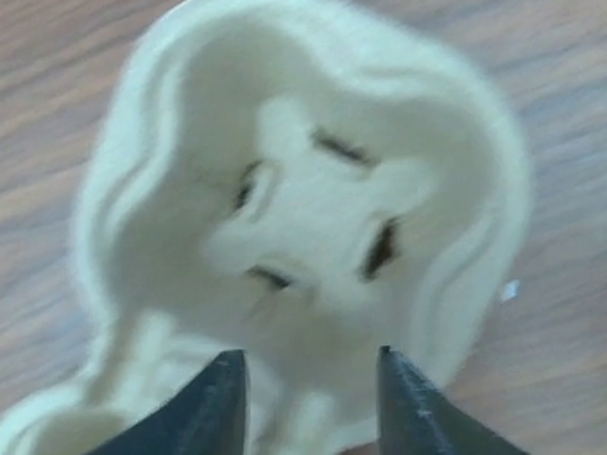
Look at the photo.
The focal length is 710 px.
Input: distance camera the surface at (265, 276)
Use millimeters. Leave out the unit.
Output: 218
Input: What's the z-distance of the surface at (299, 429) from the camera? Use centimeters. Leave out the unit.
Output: 17.7
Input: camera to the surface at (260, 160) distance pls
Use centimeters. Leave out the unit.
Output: 21.9
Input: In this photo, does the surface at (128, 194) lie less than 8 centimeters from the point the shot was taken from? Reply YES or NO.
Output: NO
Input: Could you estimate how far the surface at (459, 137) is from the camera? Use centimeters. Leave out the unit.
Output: 17.7
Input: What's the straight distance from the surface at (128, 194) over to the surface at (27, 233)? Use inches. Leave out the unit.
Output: 3.8
